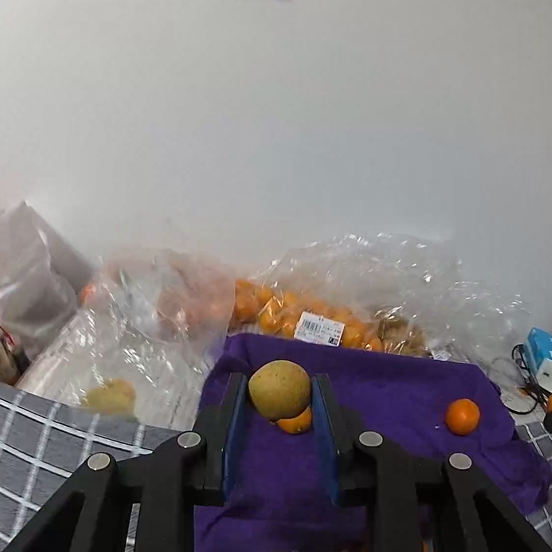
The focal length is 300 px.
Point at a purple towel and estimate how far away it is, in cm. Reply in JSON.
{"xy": [405, 414], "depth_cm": 29.6}
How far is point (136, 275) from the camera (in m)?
0.307
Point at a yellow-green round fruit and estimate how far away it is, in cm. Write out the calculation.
Pixel: (278, 395)
Endpoints: (275, 360), (285, 418)
Size in the image = √((285 − 275)² + (418 − 360)²) = 59 px
True size ≈ 2.3 cm
Distance from the camera = focal length × true size / size in the image = 300 × 2.3 / 59 = 11.7 cm
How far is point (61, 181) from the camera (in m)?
0.387
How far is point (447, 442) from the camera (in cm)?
26.3
